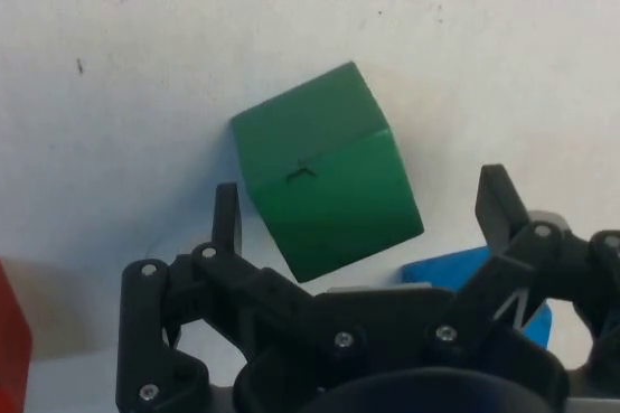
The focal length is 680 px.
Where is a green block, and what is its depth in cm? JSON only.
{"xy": [325, 168], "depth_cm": 22.1}
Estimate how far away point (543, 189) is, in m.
0.30
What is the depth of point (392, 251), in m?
0.32
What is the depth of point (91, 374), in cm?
33.9
